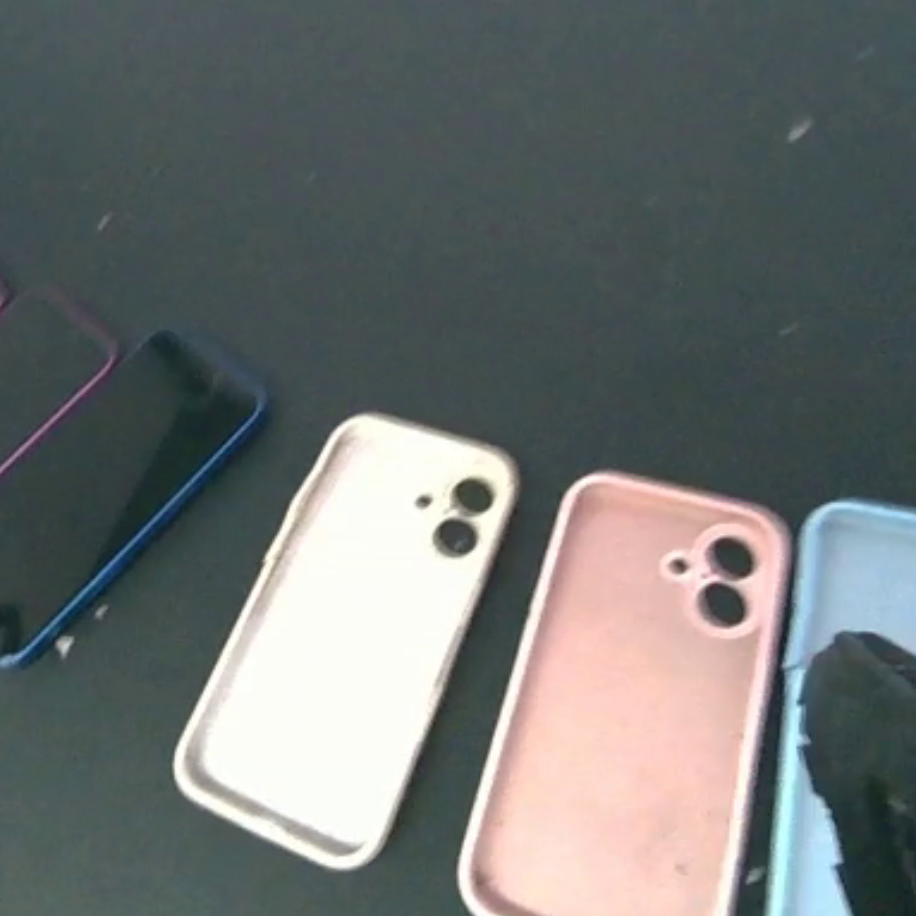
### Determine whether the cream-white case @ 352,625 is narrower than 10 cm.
yes

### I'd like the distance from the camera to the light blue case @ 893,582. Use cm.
around 30.8 cm

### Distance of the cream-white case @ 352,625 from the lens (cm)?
around 33.7 cm

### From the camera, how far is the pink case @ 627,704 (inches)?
around 12.0 in

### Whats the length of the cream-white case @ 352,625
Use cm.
around 15.7 cm

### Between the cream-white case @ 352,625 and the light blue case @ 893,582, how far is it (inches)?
around 7.2 in

